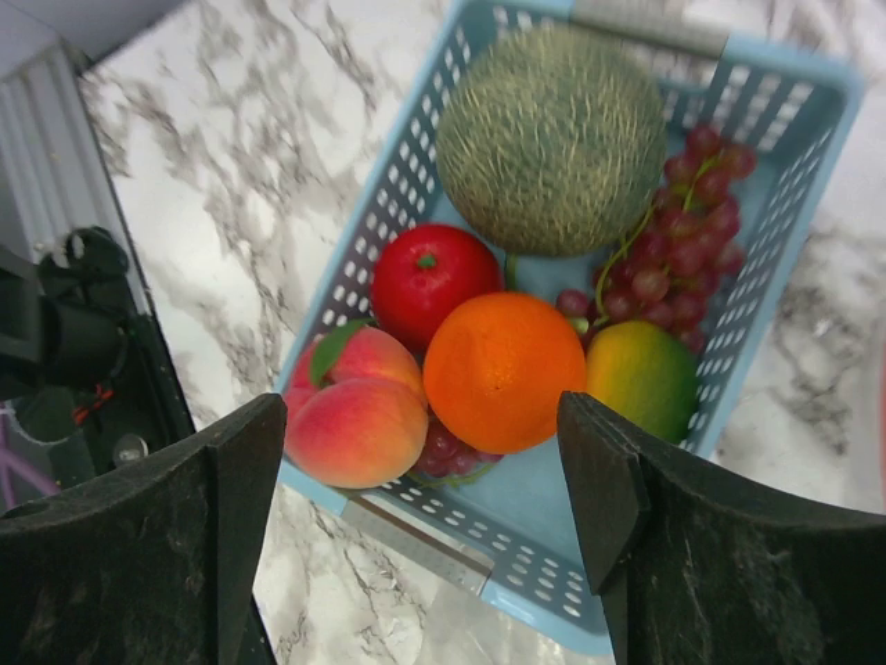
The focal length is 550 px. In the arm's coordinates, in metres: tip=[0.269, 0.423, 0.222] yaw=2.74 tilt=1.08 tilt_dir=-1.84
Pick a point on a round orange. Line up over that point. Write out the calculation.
Round orange: pixel (503, 359)
Going straight down, the gripper lands at: (483, 415)
Offset right in the picture ≈ 0.010 m
Offset up in the picture ≈ 0.024 m
Picture right, in the arm's axes = (cos(yaw), sin(yaw)) = (cos(2.74), sin(2.74)) = (-0.920, 0.391)
Picture up, in the arm's axes = (-sin(yaw), cos(yaw)) = (-0.391, -0.920)
Move = offset right * picture right + offset up * picture up = 0.010 * (-0.920, 0.391) + 0.024 * (-0.391, -0.920) = (-0.019, -0.018) m
Target = tip + move = (0.269, 0.423) + (-0.019, -0.018) = (0.250, 0.405) m
Distance to move = sqrt((-0.019)^2 + (-0.018)^2) = 0.026 m
Lined up to begin with (within 0.02 m)? 0.026 >= 0.02, so no
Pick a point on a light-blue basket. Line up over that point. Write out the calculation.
Light-blue basket: pixel (496, 536)
Going straight down, the gripper lands at: (483, 415)
Offset right in the picture ≈ -0.007 m (measured in the arm's xy plane; from this camera angle, the point appears right of the landing spot)
Offset up in the picture ≈ -0.065 m
Picture right, in the arm's axes = (cos(yaw), sin(yaw)) = (cos(2.74), sin(2.74)) = (-0.920, 0.391)
Picture up, in the arm's axes = (-sin(yaw), cos(yaw)) = (-0.391, -0.920)
Move = offset right * picture right + offset up * picture up = -0.007 * (-0.920, 0.391) + (-0.065) * (-0.391, -0.920) = (0.032, 0.057) m
Target = tip + move = (0.269, 0.423) + (0.032, 0.057) = (0.301, 0.480) m
Distance to move = sqrt(0.032^2 + 0.057^2) = 0.065 m
Lined up to begin with (within 0.02 m)? 0.065 >= 0.02, so no
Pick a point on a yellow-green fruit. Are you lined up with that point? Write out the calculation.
Yellow-green fruit: pixel (641, 370)
Going straight down, the gripper lands at: (483, 415)
Offset right in the picture ≈ 0.072 m
Offset up in the picture ≈ 0.020 m
Picture right, in the arm's axes = (cos(yaw), sin(yaw)) = (cos(2.74), sin(2.74)) = (-0.920, 0.391)
Picture up, in the arm's axes = (-sin(yaw), cos(yaw)) = (-0.391, -0.920)
Move = offset right * picture right + offset up * picture up = 0.072 * (-0.920, 0.391) + 0.020 * (-0.391, -0.920) = (-0.074, 0.010) m
Target = tip + move = (0.269, 0.423) + (-0.074, 0.010) = (0.195, 0.433) m
Distance to move = sqrt((-0.074)^2 + 0.010^2) = 0.075 m
Lined up (within 0.02 m)? 0.075 >= 0.02, so no
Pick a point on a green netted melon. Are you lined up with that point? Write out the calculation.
Green netted melon: pixel (551, 137)
Going straight down, the gripper lands at: (483, 415)
Offset right in the picture ≈ 0.037 m
Offset up in the picture ≈ 0.120 m
Picture right, in the arm's axes = (cos(yaw), sin(yaw)) = (cos(2.74), sin(2.74)) = (-0.920, 0.391)
Picture up, in the arm's axes = (-sin(yaw), cos(yaw)) = (-0.391, -0.920)
Move = offset right * picture right + offset up * picture up = 0.037 * (-0.920, 0.391) + 0.120 * (-0.391, -0.920) = (-0.081, -0.096) m
Target = tip + move = (0.269, 0.423) + (-0.081, -0.096) = (0.188, 0.327) m
Distance to move = sqrt((-0.081)^2 + (-0.096)^2) = 0.126 m
Lined up (within 0.02 m)? 0.126 >= 0.02, so no
